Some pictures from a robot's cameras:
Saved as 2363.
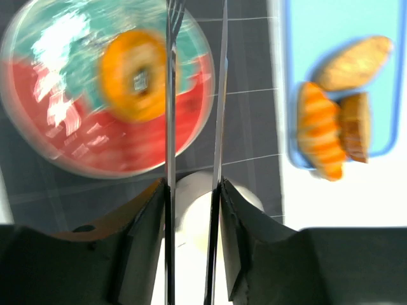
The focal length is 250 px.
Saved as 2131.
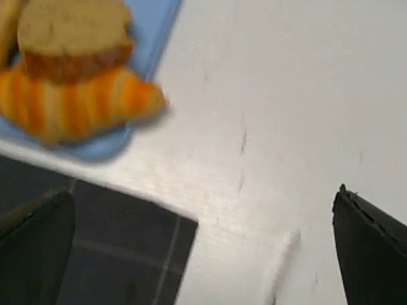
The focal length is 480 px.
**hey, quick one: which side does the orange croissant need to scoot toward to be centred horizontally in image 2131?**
right

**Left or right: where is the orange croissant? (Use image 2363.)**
right

